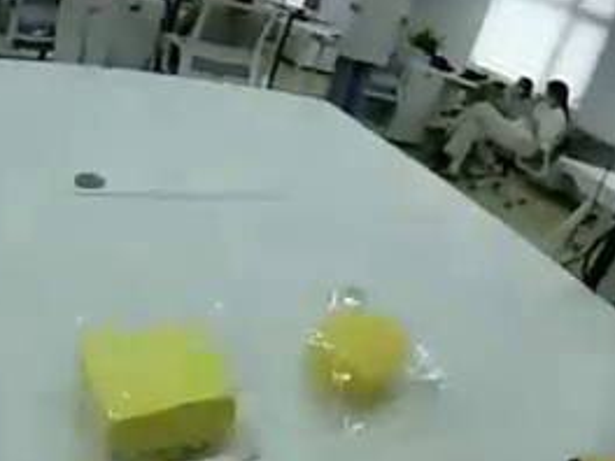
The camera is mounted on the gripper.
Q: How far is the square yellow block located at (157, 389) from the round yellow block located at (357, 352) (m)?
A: The square yellow block located at (157, 389) and the round yellow block located at (357, 352) sit about 0.159 meters from each other.
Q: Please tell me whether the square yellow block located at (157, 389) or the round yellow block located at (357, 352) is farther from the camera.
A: Of the pair the square yellow block located at (157, 389) and the round yellow block located at (357, 352), the one farther out is the round yellow block.
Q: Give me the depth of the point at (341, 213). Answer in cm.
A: The z-distance from the camera to the point at (341, 213) is 67.6 centimeters.
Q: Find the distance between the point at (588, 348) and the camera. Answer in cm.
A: The camera is separated from the point at (588, 348) by 53.2 centimeters.
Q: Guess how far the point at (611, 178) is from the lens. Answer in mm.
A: In camera coordinates, the point at (611, 178) has a depth of 2166 millimeters.
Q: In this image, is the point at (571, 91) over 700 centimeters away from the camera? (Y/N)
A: N
